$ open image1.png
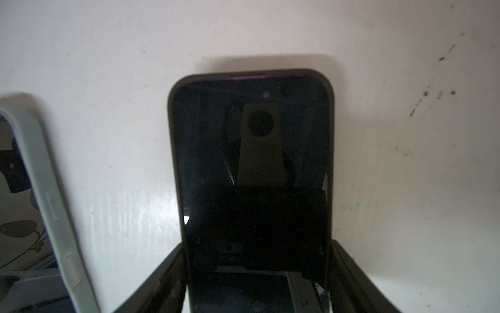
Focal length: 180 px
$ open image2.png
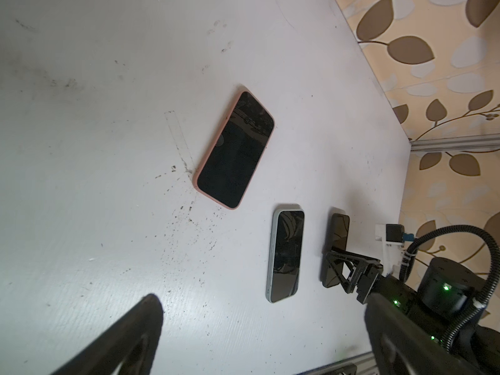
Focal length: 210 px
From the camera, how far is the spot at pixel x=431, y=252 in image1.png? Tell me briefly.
Looks like 9.9 centimetres.

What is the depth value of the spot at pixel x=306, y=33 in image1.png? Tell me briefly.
Somewhere near 8.6 centimetres.

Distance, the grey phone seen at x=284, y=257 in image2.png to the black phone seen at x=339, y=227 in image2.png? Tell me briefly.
Approximately 17.4 centimetres.

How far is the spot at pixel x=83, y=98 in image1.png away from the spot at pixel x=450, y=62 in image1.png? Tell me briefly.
roughly 19.1 centimetres

